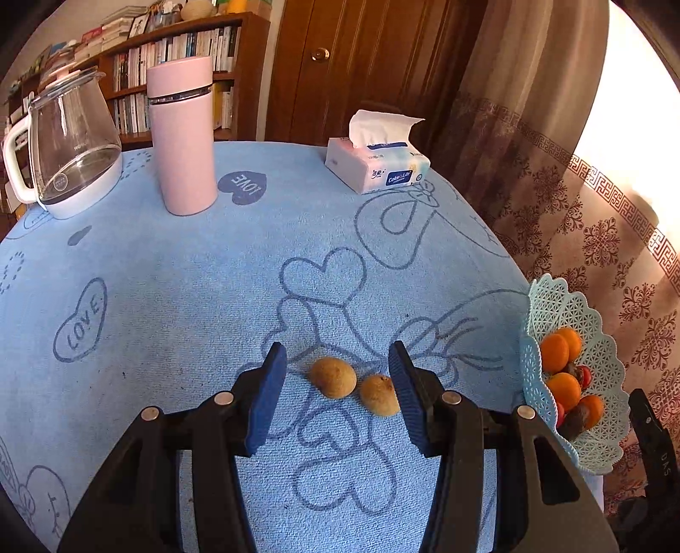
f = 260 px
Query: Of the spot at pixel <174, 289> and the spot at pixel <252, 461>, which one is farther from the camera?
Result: spot at pixel <174, 289>
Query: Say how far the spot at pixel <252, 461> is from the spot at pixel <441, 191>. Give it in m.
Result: 0.416
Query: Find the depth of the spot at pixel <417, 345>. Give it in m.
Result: 0.192
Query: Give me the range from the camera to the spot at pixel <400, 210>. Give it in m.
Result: 0.307
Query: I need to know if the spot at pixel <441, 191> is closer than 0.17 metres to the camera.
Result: Nope
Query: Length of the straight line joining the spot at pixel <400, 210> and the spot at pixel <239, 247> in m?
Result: 0.195
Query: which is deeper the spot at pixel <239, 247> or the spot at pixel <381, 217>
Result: spot at pixel <381, 217>
